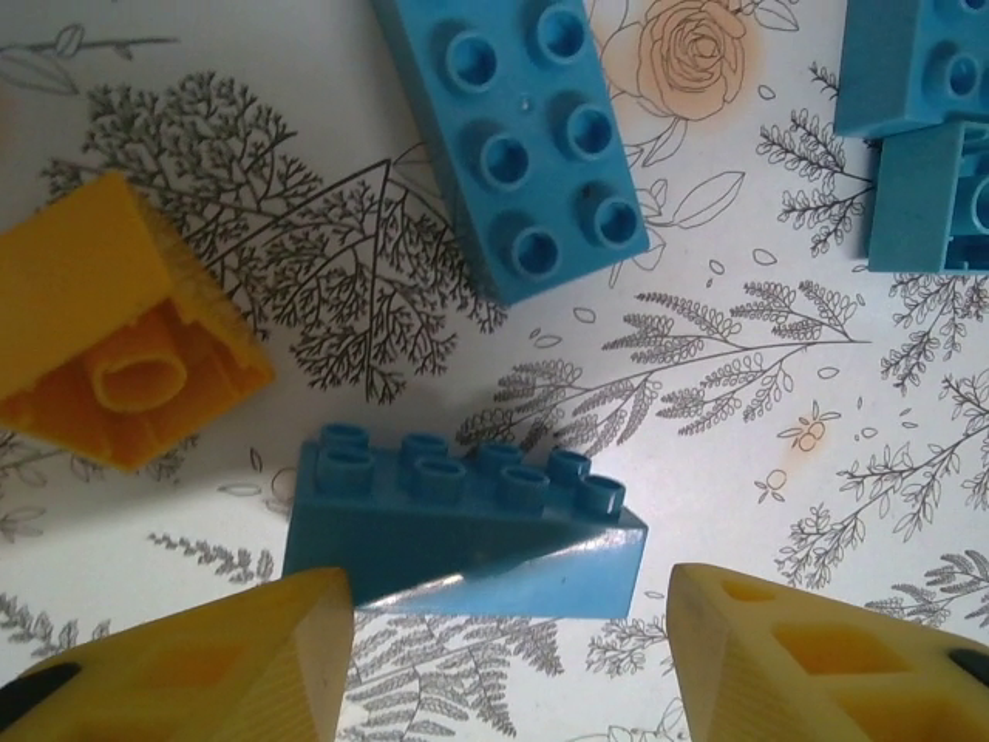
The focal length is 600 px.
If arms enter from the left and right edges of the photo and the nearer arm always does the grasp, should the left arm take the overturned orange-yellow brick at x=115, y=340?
yes

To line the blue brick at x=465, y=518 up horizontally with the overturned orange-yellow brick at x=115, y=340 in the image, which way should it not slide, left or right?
right

